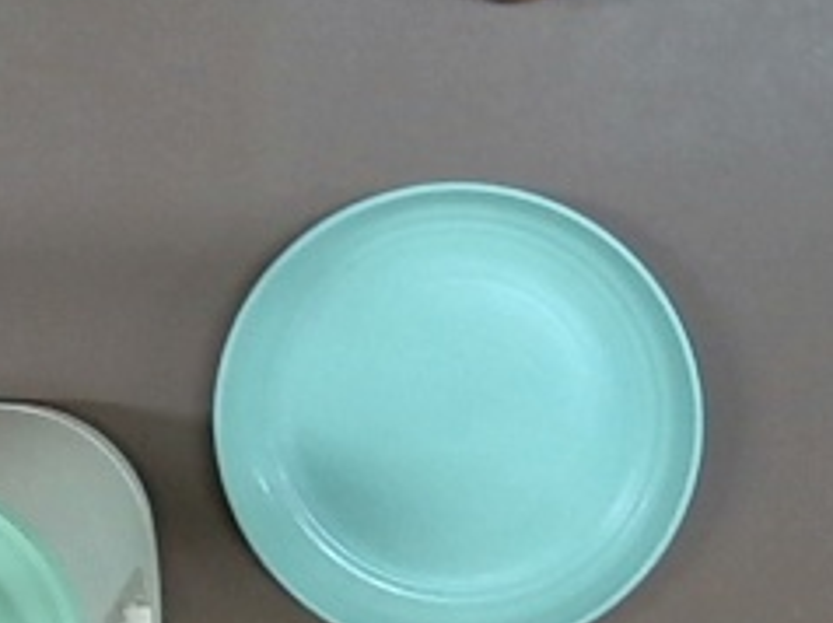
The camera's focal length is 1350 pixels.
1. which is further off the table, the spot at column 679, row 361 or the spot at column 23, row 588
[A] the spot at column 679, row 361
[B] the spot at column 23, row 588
B
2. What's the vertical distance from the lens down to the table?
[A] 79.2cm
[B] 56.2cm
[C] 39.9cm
B
